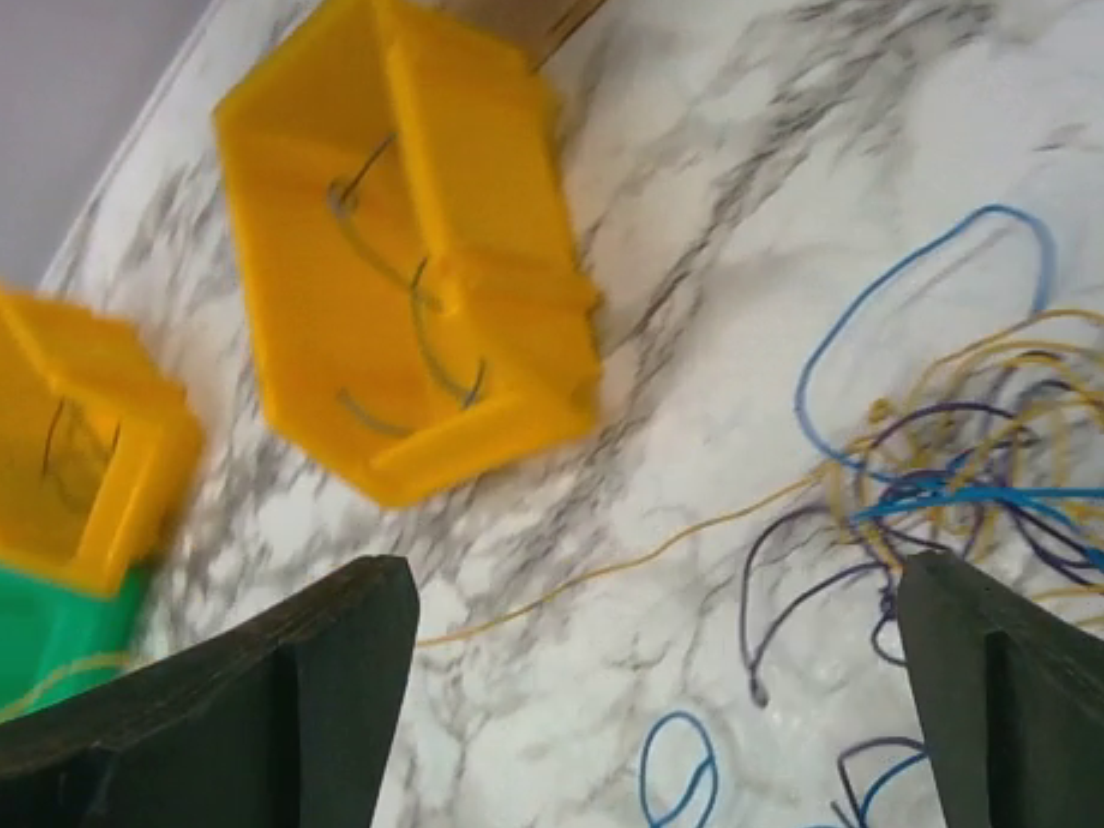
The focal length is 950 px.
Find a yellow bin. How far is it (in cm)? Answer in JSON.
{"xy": [442, 366], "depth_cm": 42.2}
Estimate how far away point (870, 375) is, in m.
0.304
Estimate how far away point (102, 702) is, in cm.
8.8
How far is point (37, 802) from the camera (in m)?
0.064
